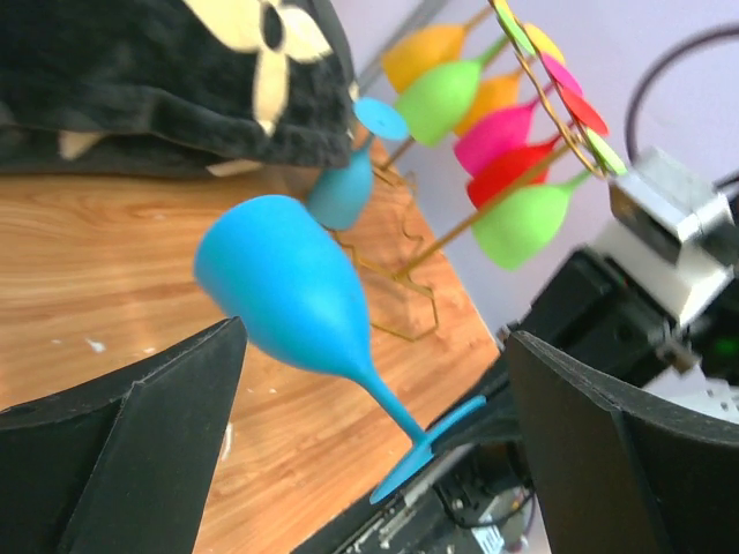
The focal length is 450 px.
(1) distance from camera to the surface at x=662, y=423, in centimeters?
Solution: 7.5 centimeters
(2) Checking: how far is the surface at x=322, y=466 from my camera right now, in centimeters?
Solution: 45.8 centimeters
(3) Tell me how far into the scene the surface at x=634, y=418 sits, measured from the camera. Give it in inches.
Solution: 3.1 inches
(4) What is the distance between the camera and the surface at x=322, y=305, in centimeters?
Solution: 23.9 centimeters
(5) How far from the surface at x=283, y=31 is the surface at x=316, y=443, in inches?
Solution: 15.8 inches
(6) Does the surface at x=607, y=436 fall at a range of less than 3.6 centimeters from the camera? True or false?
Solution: false
